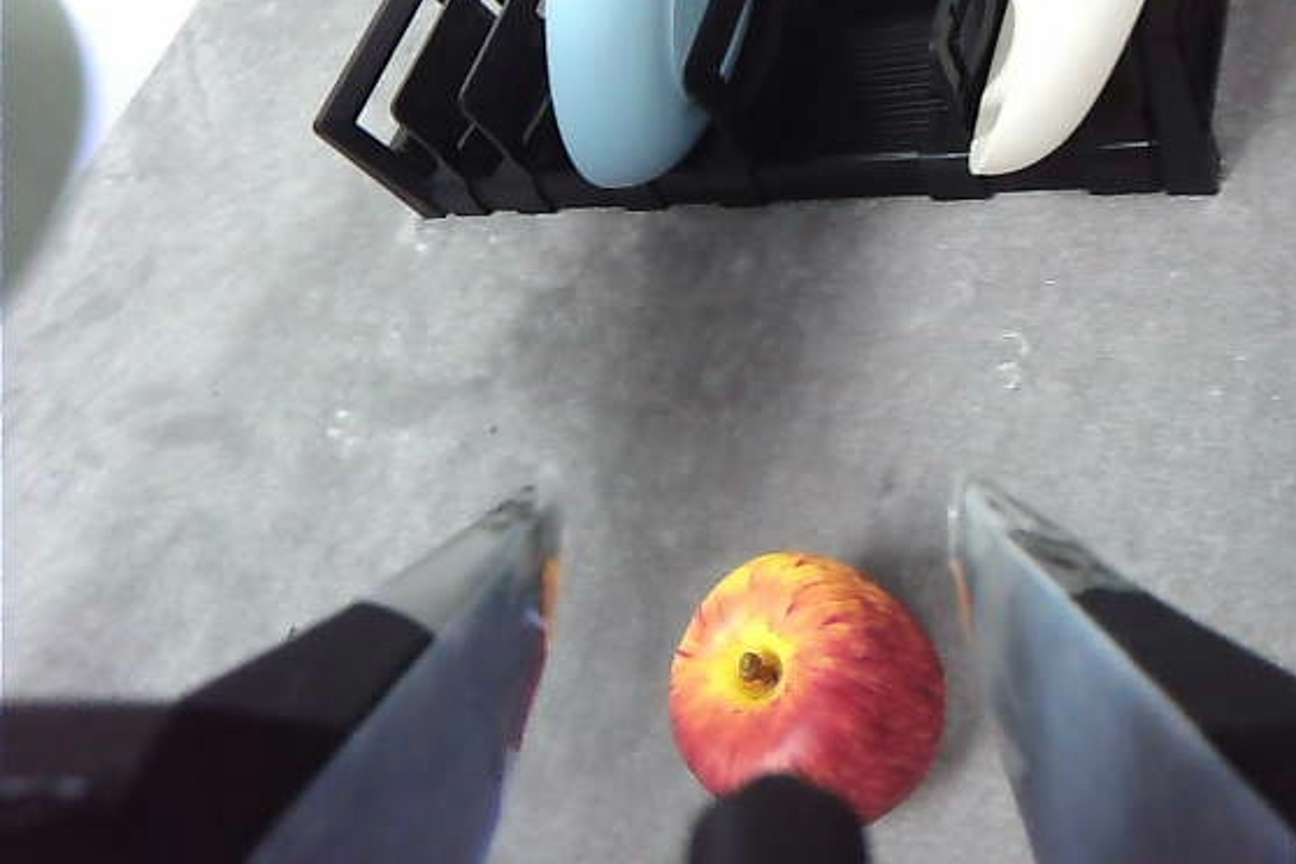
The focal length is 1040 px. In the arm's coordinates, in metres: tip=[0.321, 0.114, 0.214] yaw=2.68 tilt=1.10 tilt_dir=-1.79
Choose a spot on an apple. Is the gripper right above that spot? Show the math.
Apple: pixel (811, 679)
Spot straight below the gripper: (1086, 834)
Error right in the picture ≈ -0.050 m
Error up in the picture ≈ 0.028 m
Picture right, in the arm's axes = (cos(yaw), sin(yaw)) = (cos(2.68), sin(2.68)) = (-0.895, 0.445)
Picture up, in the arm's axes = (-sin(yaw), cos(yaw)) = (-0.445, -0.895)
Move = error right × picture right + error up × picture up = -0.050 × (-0.895, 0.445) + 0.028 × (-0.445, -0.895) = (0.032, -0.047) m
Target = tip + move = (0.321, 0.114) + (0.032, -0.047) = (0.353, 0.067) m
Length of the move = √(0.032² + (-0.047)²) = 0.057 m
Lined up (within 0.02 m)? 0.057 ≥ 0.02, so no
